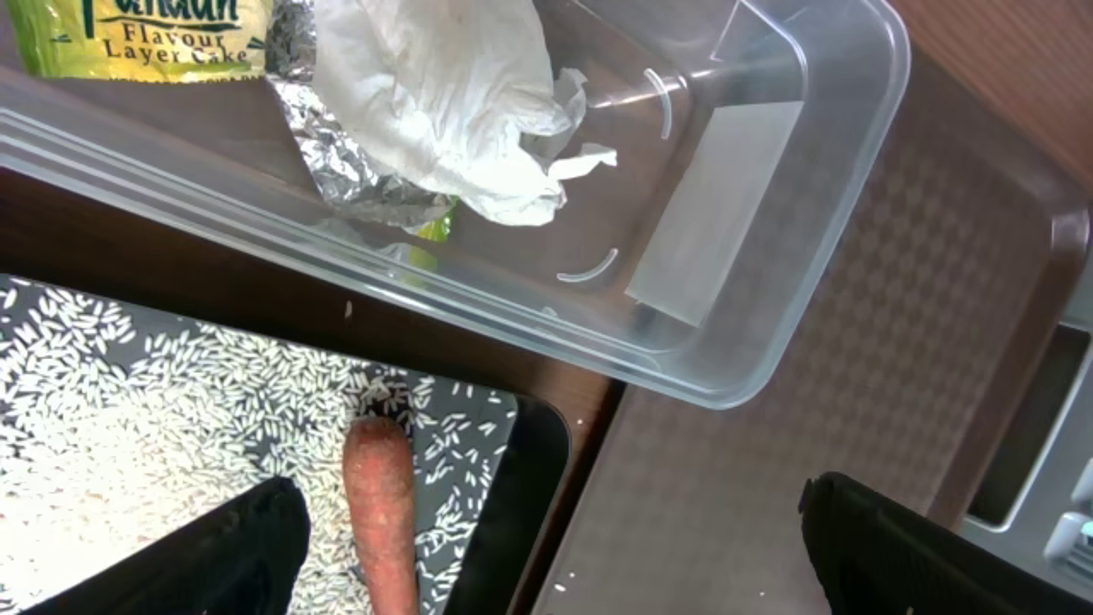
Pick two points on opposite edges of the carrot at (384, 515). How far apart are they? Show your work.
Physical size ≈ 2.4 cm
Opposite edges: (351, 517), (414, 514)
Size in the image = √((414 − 351)² + (517 − 514)²) = 63 px
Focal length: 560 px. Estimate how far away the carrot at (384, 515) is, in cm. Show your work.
Depth = focal length × physical size / size in the image = 560 × 2.4 / 63 = 21.3 cm
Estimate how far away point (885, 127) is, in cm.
17.0
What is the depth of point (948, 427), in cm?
37.5
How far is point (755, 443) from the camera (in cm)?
31.5
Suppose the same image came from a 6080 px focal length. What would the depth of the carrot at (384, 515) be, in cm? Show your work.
Depth = focal length × physical size / size in the image = 6080 × 2.4 / 63 = 231.6 cm
